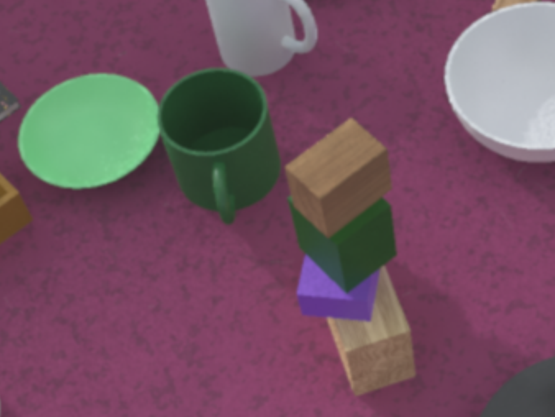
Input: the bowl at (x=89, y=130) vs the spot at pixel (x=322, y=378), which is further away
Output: the bowl at (x=89, y=130)
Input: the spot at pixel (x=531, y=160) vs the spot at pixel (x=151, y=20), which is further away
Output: the spot at pixel (x=151, y=20)
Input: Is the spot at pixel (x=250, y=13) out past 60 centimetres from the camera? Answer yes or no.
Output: yes
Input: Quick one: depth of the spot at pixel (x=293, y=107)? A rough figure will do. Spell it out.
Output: one hundred fourteen centimetres
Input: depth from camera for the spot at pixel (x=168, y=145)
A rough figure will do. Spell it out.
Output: one hundred four centimetres
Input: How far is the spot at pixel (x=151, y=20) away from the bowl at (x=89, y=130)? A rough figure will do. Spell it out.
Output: thirteen centimetres
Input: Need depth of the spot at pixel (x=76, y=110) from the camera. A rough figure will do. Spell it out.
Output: one hundred sixteen centimetres
